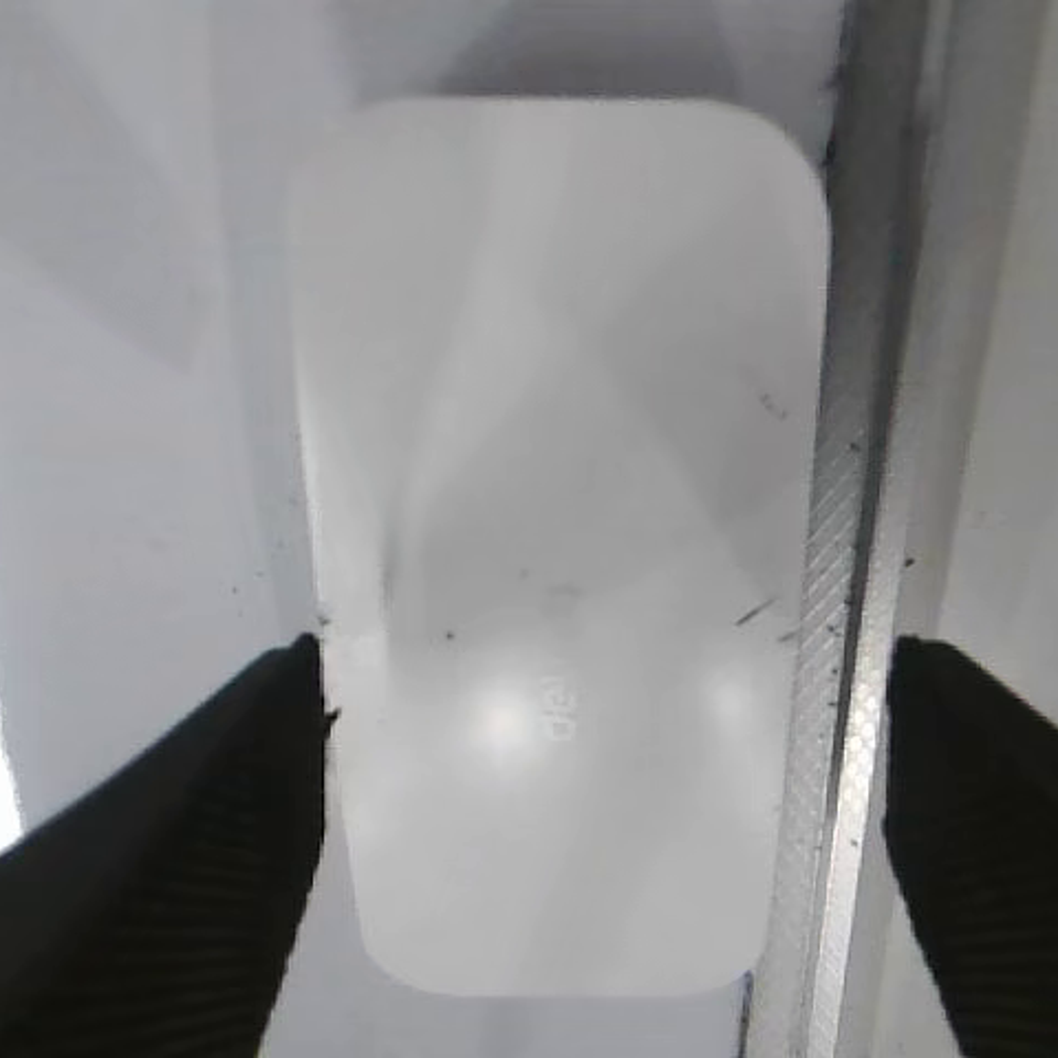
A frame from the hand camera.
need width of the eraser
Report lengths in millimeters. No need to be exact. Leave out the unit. 59
